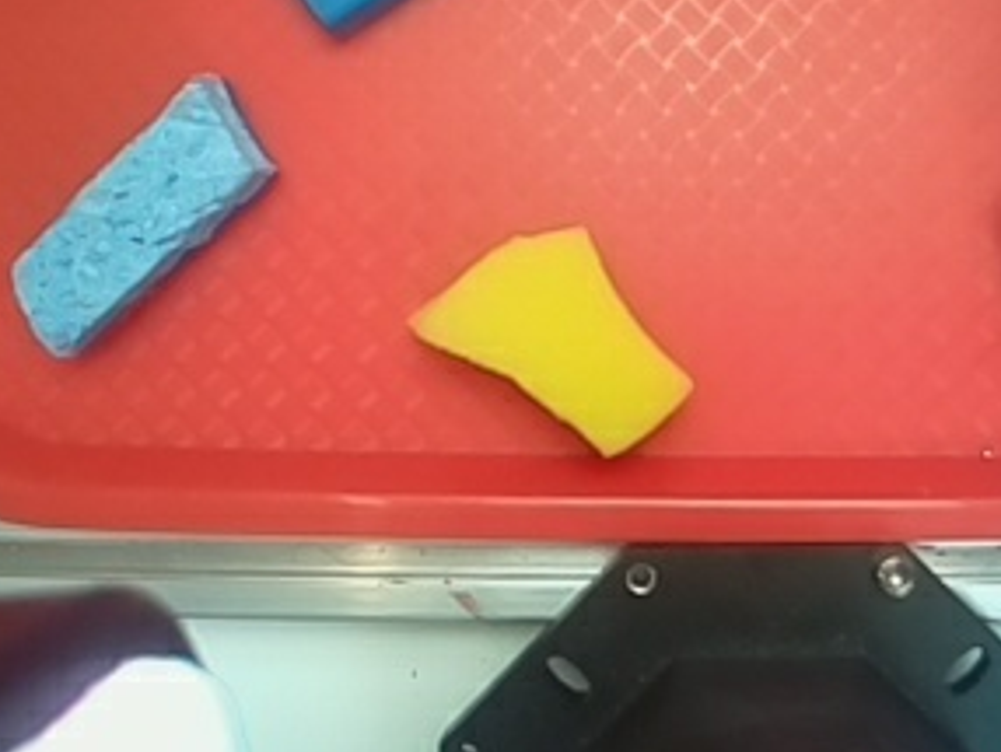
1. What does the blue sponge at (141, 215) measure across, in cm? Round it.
From the image, the width of the blue sponge at (141, 215) is estimated at 3 cm.
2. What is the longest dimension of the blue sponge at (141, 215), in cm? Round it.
The actual length of the blue sponge at (141, 215) is close to 7 cm.
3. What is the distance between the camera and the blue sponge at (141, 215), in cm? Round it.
The blue sponge at (141, 215) appears at a camera distance of 27 cm.
